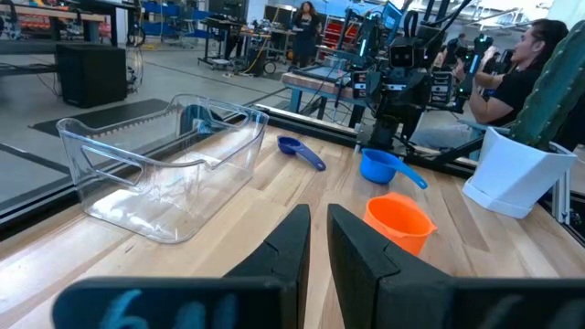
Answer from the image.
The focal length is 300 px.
Suppose the image were accidentally flipped top-to-bottom. On which side of centre would the basket at 161,165 then be, right or left?
=> left
Which vertical line of a 3x3 composition grid lies closer to the orange cup at 395,216: left or right?
=> right
To close up the packing gap between the gripper and the orange cup at 395,216, which direction should the orange cup at 395,216 be pushed, as seen from the camera, left or right?
=> left
